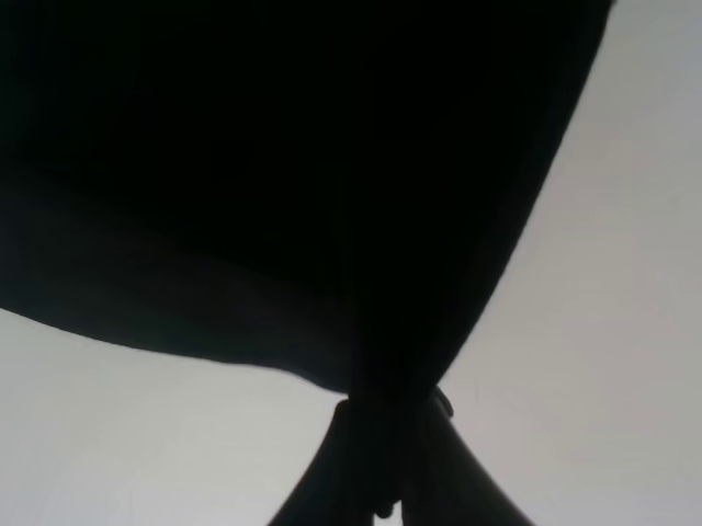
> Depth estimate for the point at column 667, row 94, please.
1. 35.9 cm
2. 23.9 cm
2
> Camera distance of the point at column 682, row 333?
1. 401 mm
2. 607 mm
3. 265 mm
3
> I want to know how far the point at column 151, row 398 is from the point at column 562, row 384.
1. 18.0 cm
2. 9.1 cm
1
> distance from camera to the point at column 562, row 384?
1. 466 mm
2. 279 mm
2
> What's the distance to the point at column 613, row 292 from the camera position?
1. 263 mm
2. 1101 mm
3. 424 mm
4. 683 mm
1
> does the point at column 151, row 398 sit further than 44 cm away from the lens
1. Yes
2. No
2
